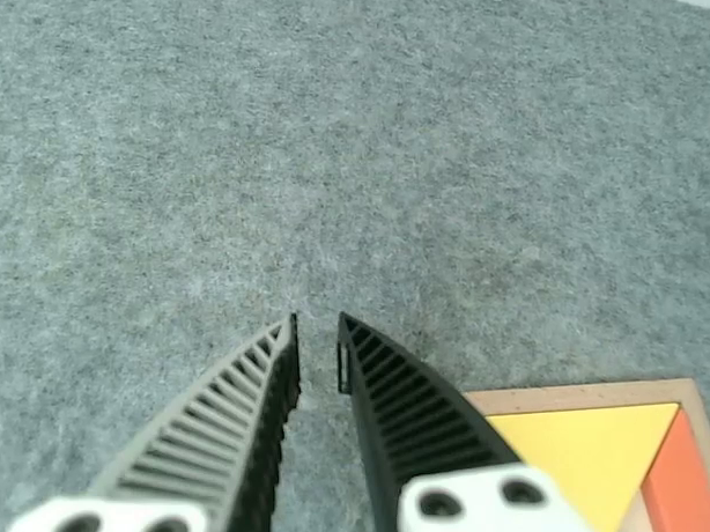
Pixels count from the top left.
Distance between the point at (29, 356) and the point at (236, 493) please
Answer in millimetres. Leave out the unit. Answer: 158
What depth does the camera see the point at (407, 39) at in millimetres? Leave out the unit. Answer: 300
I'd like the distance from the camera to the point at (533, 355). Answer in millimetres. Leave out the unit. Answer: 231
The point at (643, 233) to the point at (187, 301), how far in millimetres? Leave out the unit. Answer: 226
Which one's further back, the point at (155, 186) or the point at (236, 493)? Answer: point at (155, 186)
